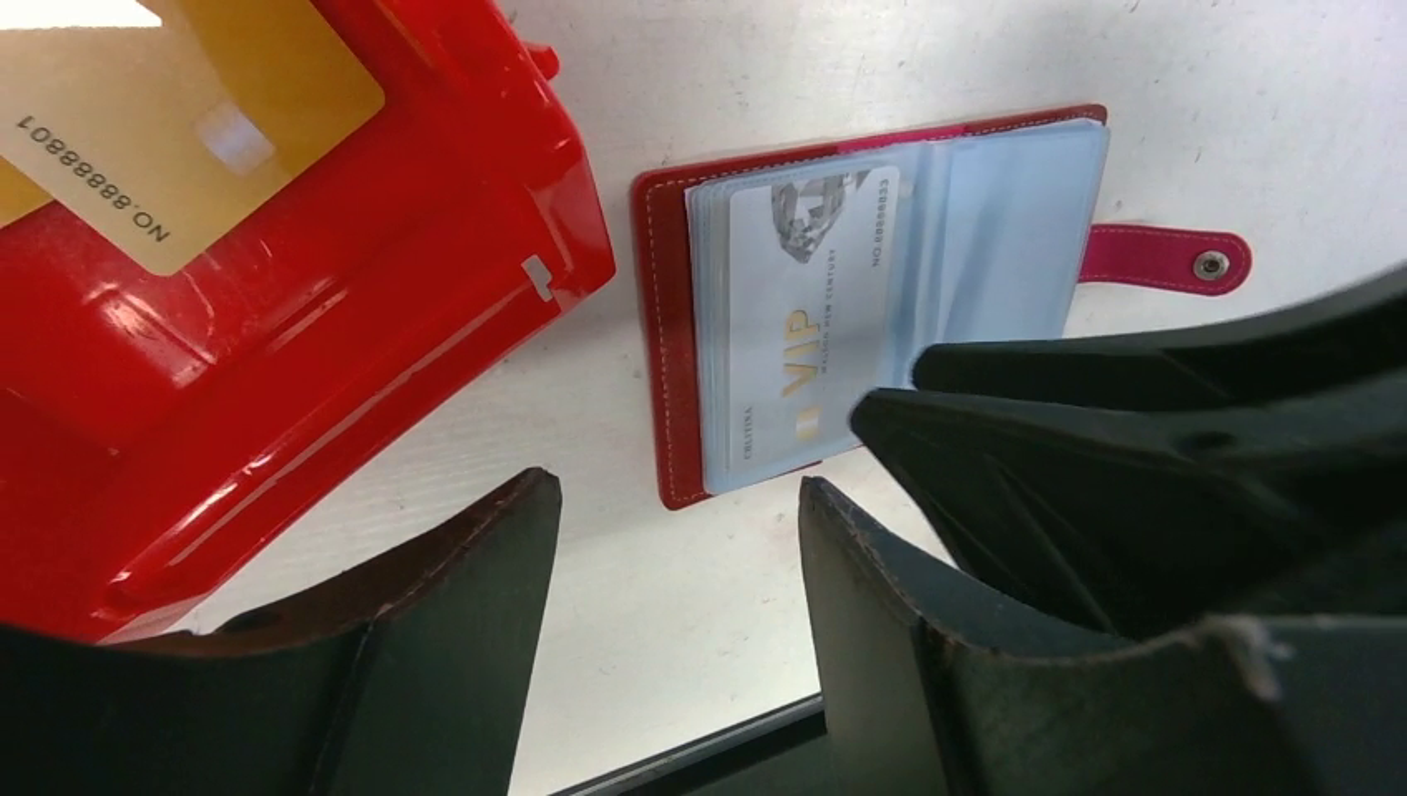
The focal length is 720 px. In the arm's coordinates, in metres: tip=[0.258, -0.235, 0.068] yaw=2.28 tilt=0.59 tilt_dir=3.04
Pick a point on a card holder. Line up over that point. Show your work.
Card holder: pixel (989, 236)
Going straight down, the gripper lands at: (589, 375)
Error right in the image ≈ 0.127 m
Error up in the image ≈ 0.027 m
Image right, in the arm's axes = (cos(yaw), sin(yaw)) = (cos(2.28), sin(2.28)) = (-0.651, 0.759)
Image up, in the arm's axes = (-sin(yaw), cos(yaw)) = (-0.759, -0.651)
Move = error right × image right + error up × image up = 0.127 × (-0.651, 0.759) + 0.027 × (-0.759, -0.651) = (-0.103, 0.079) m
New position = tip + move = (0.258, -0.235) + (-0.103, 0.079) = (0.155, -0.156) m
Distance to move = √((-0.103)² + 0.079²) = 0.130 m
Lined up to begin with (within 0.02 m)? 0.130 ≥ 0.02, so no
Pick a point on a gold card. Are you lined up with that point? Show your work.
Gold card: pixel (178, 100)
Going straight down, the gripper lands at: (589, 375)
Error right in the image ≈ -0.073 m
Error up in the image ≈ 0.075 m
Image right, in the arm's axes = (cos(yaw), sin(yaw)) = (cos(2.28), sin(2.28)) = (-0.651, 0.759)
Image up, in the arm's axes = (-sin(yaw), cos(yaw)) = (-0.759, -0.651)
Move = error right × image right + error up × image up = -0.073 × (-0.651, 0.759) + 0.075 × (-0.759, -0.651) = (-0.009, -0.104) m
New position = tip + move = (0.258, -0.235) + (-0.009, -0.104) = (0.249, -0.339) m
Distance to move = √((-0.009)² + (-0.104)²) = 0.104 m
Lined up (within 0.02 m)? 0.104 ≥ 0.02, so no
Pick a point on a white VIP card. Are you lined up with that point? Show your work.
White VIP card: pixel (808, 224)
Going straight down, the gripper lands at: (589, 375)
Error right in the image ≈ 0.059 m
Error up in the image ≈ 0.038 m
Image right, in the arm's axes = (cos(yaw), sin(yaw)) = (cos(2.28), sin(2.28)) = (-0.651, 0.759)
Image up, in the arm's axes = (-sin(yaw), cos(yaw)) = (-0.759, -0.651)
Move = error right × image right + error up × image up = 0.059 × (-0.651, 0.759) + 0.038 × (-0.759, -0.651) = (-0.067, 0.020) m
New position = tip + move = (0.258, -0.235) + (-0.067, 0.020) = (0.191, -0.215) m
Distance to move = √((-0.067)² + 0.020²) = 0.070 m
Lined up (within 0.02 m)? 0.070 ≥ 0.02, so no
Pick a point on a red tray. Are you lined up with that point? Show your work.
Red tray: pixel (213, 385)
Going straight down, the gripper lands at: (589, 375)
Error right in the image ≈ -0.084 m
Error up in the image ≈ 0.020 m
Image right, in the arm's axes = (cos(yaw), sin(yaw)) = (cos(2.28), sin(2.28)) = (-0.651, 0.759)
Image up, in the arm's axes = (-sin(yaw), cos(yaw)) = (-0.759, -0.651)
Move = error right × image right + error up × image up = -0.084 × (-0.651, 0.759) + 0.020 × (-0.759, -0.651) = (0.040, -0.077) m
New position = tip + move = (0.258, -0.235) + (0.040, -0.077) = (0.298, -0.312) m
Distance to move = √(0.040² + (-0.077)²) = 0.087 m
Lined up (within 0.02 m)? 0.087 ≥ 0.02, so no
